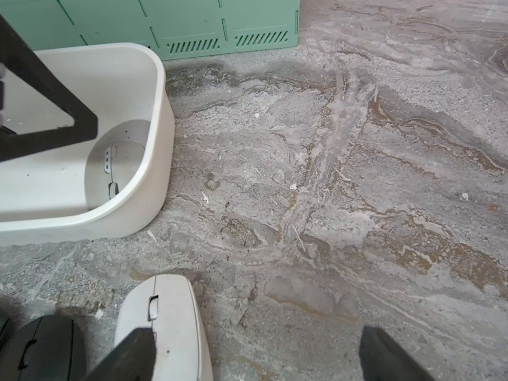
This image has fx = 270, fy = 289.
Question: What is the lateral distance, with direction, from the gripper tips to the white mouse seen at x=176, y=326? Reply in plain English.
Answer: Laterally, the white mouse seen at x=176, y=326 lies away from the gripper tips by 6.1 cm left.

Question: How far must the end effector move forward until its tips are level with the white mouse seen at x=176, y=326? Reply in plain English.
Answer: The fingertips would come level with the white mouse seen at x=176, y=326 after a forward move of 6.2 cm.

